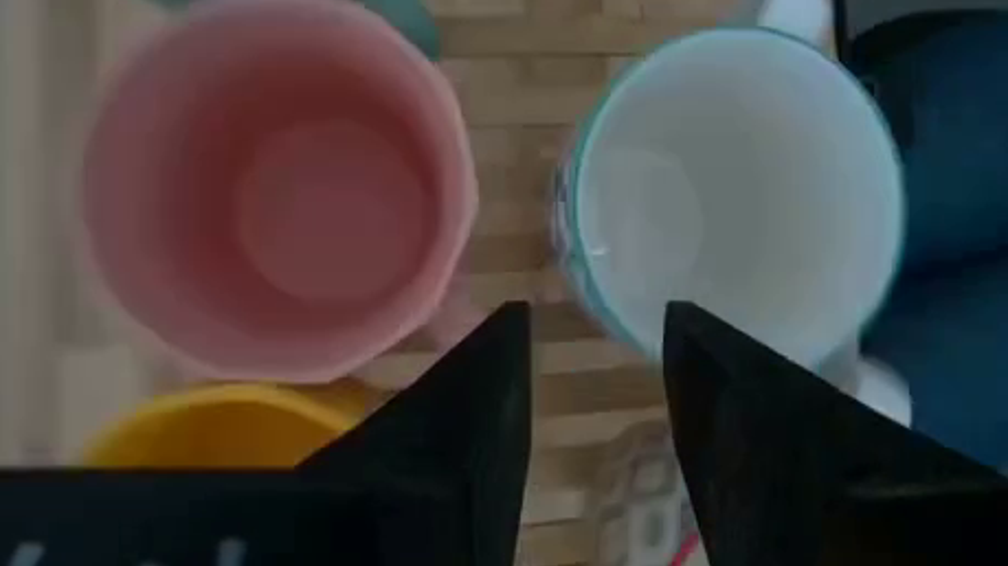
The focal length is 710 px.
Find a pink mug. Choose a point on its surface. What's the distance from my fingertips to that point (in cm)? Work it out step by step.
Where the fingertips would meet: pixel (612, 342), depth ≈ 11.0 cm
Pink mug: pixel (280, 178), depth ≈ 24.6 cm
Ahead = object depth − fingertip depth = 24.6 − 11.0 = 13.6 cm
Right of the fingertips ≈ -10.2 cm
Down from the fingertips ≈ -3.3 cm
Distance = √(ahead² + right² + down²) = √(13.6² + (-10.2)² + (-3.3)²) = 17.3 cm
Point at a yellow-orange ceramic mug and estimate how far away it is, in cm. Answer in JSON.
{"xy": [308, 420], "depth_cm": 16.4}
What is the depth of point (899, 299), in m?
0.617
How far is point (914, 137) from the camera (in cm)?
60.7
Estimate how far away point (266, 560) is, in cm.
3.5
